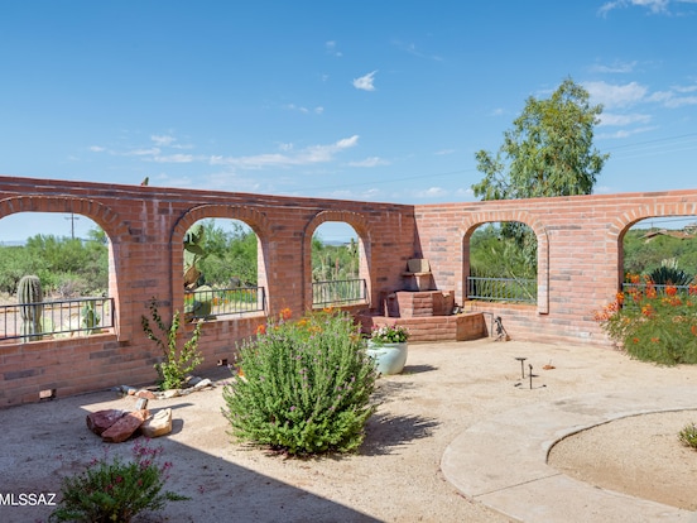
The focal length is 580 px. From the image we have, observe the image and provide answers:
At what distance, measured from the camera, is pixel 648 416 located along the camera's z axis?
22.5 feet

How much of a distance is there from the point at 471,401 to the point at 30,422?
18.1ft

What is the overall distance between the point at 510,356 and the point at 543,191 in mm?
11012

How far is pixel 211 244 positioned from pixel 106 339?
18.6m

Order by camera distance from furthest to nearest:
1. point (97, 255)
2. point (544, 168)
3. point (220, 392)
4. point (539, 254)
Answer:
point (97, 255), point (544, 168), point (539, 254), point (220, 392)

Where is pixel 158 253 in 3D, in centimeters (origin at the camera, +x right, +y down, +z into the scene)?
(-305, -13, 941)

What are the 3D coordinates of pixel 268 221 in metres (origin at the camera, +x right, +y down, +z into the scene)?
(-1.51, -0.75, 11.01)

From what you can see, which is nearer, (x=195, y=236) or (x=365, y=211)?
(x=195, y=236)

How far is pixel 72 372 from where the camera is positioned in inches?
335

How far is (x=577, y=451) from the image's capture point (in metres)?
5.71

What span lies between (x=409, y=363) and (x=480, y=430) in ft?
12.6

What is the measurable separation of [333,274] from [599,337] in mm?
11613

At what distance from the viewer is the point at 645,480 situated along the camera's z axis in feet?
16.5

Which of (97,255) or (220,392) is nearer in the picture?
(220,392)

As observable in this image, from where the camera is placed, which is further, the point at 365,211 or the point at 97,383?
the point at 365,211

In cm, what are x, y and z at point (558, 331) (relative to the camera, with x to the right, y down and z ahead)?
(437, 146, 1210)

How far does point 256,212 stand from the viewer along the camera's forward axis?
10.8 m

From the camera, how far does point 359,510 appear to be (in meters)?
4.38

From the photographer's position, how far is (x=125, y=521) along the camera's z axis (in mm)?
3959

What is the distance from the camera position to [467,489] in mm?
4695

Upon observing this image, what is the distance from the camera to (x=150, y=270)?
9317mm

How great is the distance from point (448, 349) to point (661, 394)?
4442mm

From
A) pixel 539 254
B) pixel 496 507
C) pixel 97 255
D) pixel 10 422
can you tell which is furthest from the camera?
pixel 97 255
